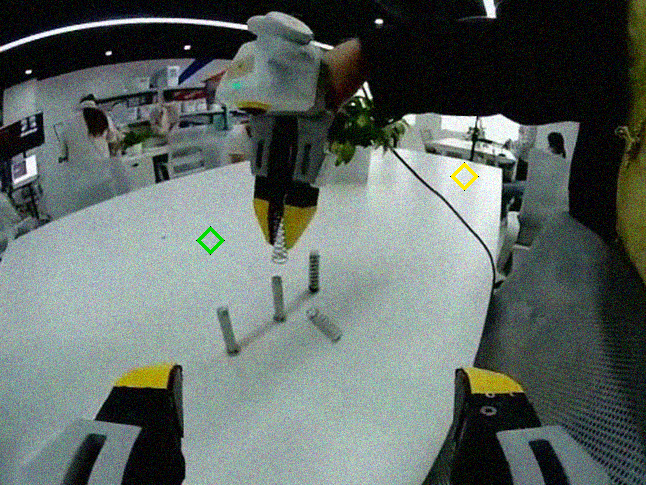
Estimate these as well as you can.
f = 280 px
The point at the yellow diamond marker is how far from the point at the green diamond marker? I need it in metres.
1.15 m
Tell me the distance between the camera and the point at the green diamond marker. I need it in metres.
0.52 m
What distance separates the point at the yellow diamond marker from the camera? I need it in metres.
1.16 m
